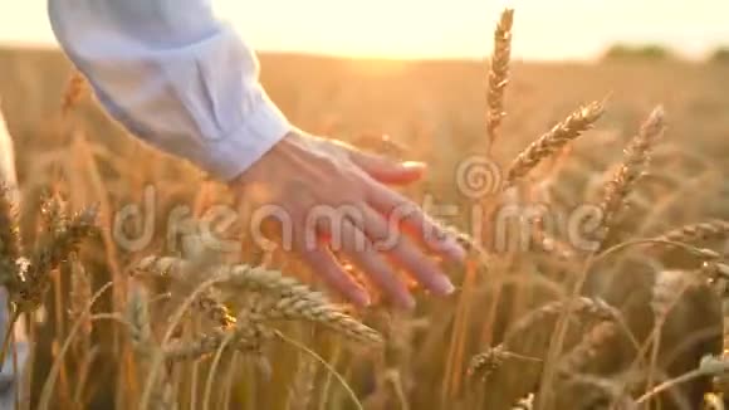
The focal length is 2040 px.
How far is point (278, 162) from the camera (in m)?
1.632
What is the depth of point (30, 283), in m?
1.392
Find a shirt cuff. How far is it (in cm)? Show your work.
Location: (245, 142)
Endpoints: (209, 172), (280, 112)
Size in pixels = sqrt((280 - 209)^2 + (172 - 112)^2) = 93 px
Actual size ≈ 7.5 cm
Depth = focal length * actual size / size in pixels = 2040 * 7.5 / 93 = 164.5 cm
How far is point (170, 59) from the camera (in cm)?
163.7
